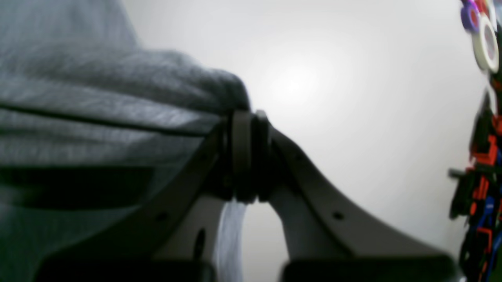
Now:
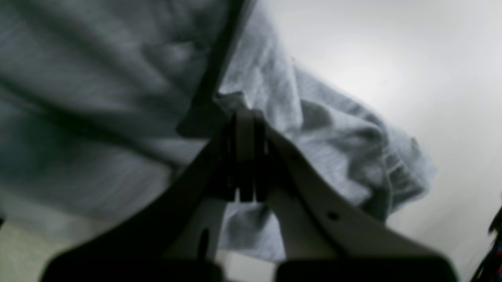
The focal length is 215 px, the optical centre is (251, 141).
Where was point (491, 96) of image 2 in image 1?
[370, 96]
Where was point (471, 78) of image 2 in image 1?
[334, 95]
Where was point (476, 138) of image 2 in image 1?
[375, 142]
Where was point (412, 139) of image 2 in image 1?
hidden
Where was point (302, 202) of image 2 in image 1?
on the gripper
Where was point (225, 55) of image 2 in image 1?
out of view
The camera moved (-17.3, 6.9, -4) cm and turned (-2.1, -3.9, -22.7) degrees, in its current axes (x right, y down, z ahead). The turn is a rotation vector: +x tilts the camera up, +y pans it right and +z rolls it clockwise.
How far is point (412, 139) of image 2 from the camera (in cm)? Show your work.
In image 1: hidden, so can't triangulate
Estimated depth ~ 27.9 cm
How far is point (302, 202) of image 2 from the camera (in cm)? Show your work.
In image 1: it moves with the camera, so can't triangulate
Estimated depth ~ 6.3 cm
